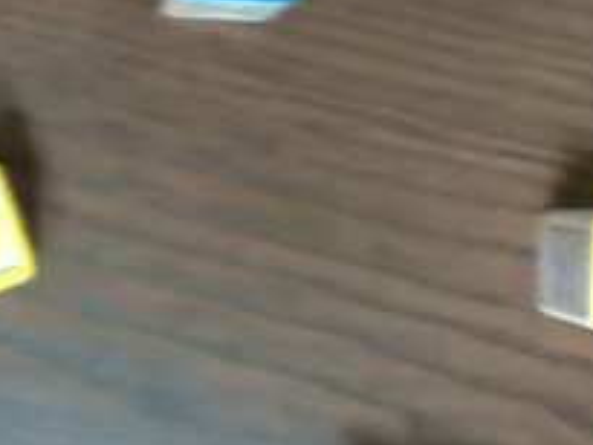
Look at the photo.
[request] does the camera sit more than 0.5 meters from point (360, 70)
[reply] no
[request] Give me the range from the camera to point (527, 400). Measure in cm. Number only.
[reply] 28.7
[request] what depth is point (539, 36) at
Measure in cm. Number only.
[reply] 28.1
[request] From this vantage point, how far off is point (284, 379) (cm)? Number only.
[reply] 26.9
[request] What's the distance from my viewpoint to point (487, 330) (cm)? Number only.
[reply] 28.3
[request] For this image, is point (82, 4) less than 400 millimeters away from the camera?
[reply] yes
